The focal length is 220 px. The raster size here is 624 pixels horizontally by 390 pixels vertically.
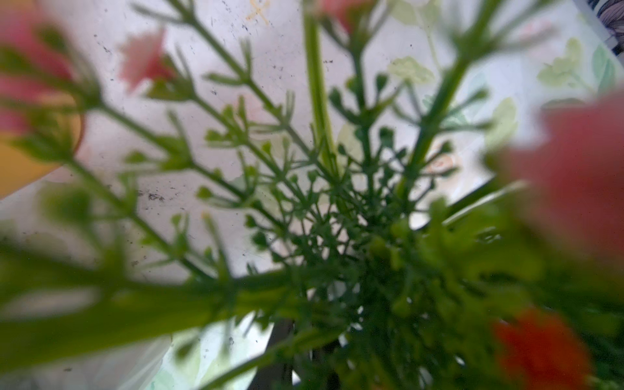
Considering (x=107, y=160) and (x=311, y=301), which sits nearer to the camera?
(x=311, y=301)

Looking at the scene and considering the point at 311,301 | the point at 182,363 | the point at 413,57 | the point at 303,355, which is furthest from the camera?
the point at 413,57

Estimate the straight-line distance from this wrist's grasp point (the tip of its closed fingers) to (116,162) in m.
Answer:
0.190

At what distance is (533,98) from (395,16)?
0.473 feet

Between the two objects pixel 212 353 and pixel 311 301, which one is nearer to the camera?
pixel 311 301

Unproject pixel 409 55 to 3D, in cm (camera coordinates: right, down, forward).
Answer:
(9.3, -11.1, 19.6)

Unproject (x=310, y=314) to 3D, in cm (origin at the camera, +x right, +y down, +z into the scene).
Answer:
(0.2, 4.3, 8.1)

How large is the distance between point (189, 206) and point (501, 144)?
0.905 ft

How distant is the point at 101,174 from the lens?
17.9 centimetres

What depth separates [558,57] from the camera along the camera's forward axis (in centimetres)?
20.1

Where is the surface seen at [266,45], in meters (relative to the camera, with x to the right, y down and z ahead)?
(-0.034, -0.116, 0.190)

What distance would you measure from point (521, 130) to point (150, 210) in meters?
0.329

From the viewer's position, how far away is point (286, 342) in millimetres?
71

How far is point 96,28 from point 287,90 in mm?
168

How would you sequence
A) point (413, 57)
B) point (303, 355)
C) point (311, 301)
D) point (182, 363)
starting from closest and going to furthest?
point (303, 355)
point (311, 301)
point (182, 363)
point (413, 57)

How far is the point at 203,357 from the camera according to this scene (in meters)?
0.174

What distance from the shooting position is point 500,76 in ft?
0.651

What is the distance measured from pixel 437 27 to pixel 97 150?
0.310 meters

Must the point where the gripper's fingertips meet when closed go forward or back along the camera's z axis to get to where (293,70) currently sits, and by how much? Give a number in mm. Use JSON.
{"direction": "forward", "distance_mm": 95}

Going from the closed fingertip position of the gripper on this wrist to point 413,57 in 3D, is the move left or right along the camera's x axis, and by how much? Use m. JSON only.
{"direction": "right", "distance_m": 0.097}

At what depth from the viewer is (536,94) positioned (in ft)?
0.653

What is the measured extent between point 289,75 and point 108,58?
0.151m

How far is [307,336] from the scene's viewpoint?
0.237ft

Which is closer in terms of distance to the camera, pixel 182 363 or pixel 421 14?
pixel 182 363

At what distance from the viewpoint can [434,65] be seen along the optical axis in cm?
19.7

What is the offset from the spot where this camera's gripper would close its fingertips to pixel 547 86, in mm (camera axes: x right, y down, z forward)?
(222, -138, 104)

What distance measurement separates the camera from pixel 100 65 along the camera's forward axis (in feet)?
0.598
